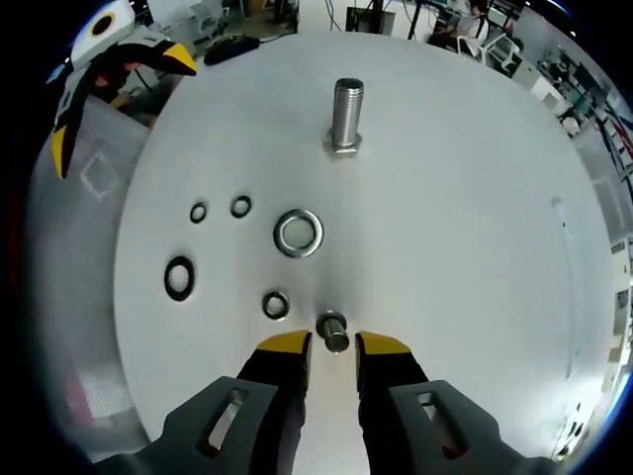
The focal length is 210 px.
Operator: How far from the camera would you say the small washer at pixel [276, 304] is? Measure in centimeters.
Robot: ~13.2 cm
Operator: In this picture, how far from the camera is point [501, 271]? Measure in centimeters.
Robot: ~13.6 cm
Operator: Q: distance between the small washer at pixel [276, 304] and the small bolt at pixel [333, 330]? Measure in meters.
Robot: ~0.042 m
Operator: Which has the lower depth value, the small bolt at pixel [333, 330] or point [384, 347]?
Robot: point [384, 347]
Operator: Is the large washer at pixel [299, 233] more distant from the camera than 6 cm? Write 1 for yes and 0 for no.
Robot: 1
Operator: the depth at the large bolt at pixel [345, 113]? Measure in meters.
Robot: ~0.125 m
